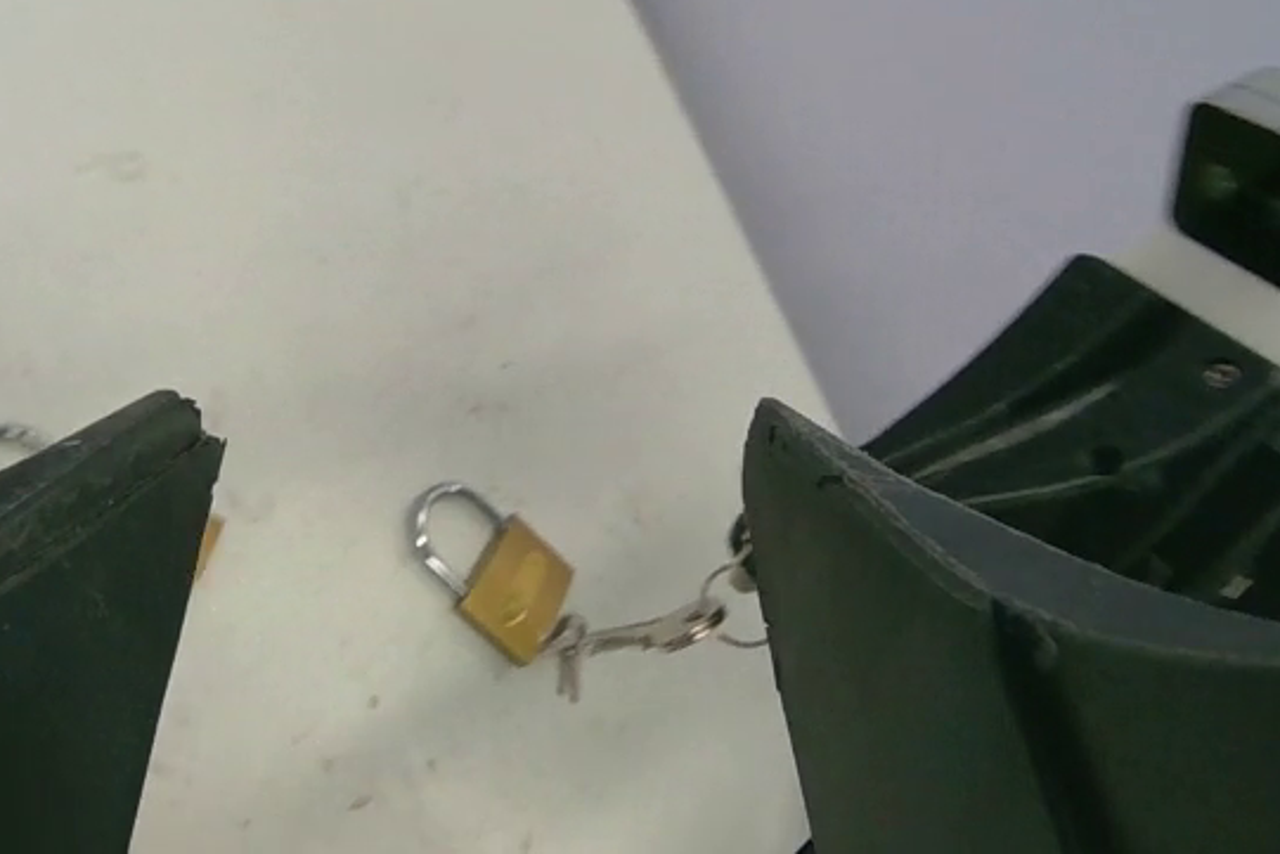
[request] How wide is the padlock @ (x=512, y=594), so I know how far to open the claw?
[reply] 59 mm
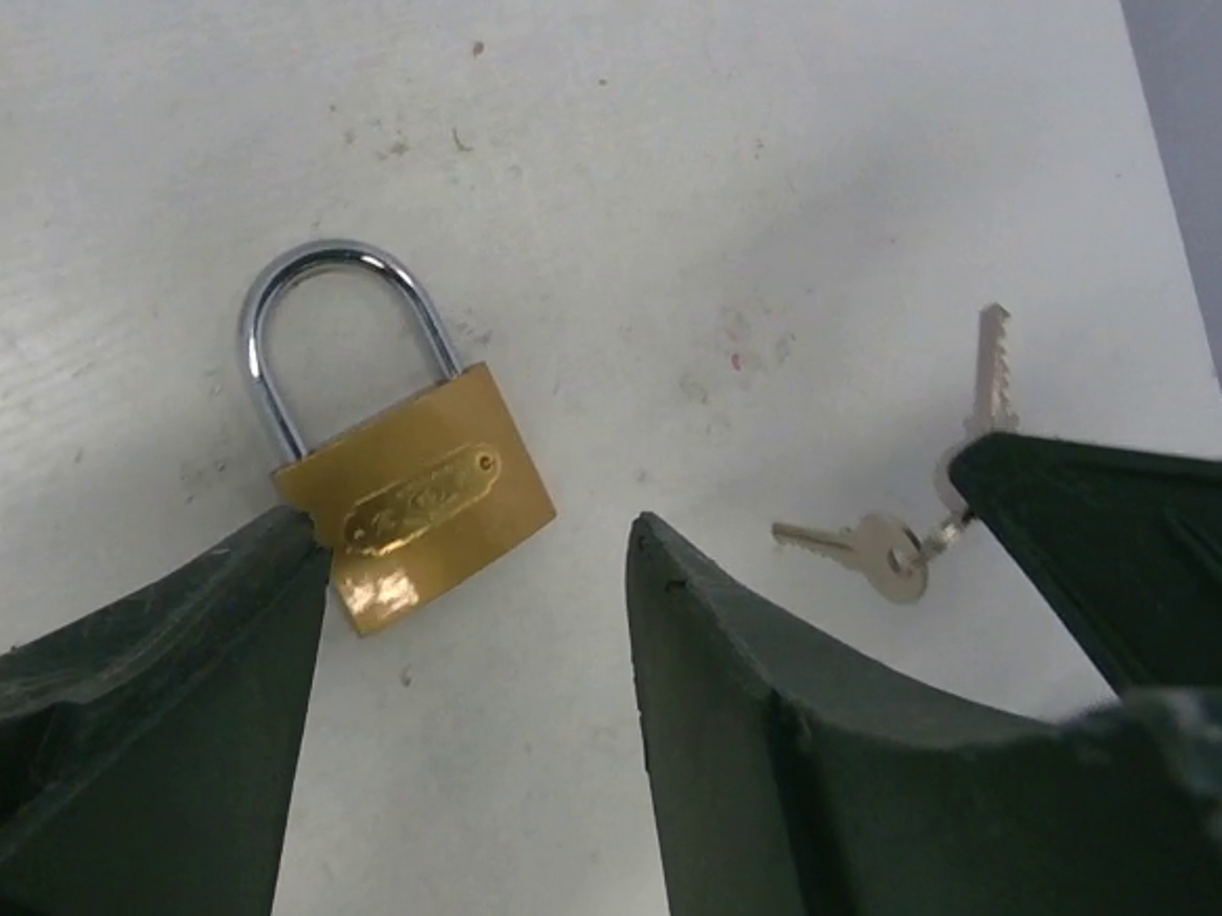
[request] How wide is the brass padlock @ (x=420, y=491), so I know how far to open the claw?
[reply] 62 mm
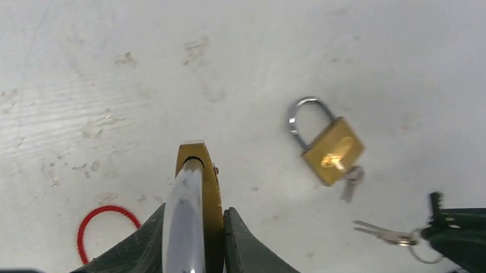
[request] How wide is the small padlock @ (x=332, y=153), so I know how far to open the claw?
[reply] 61 mm
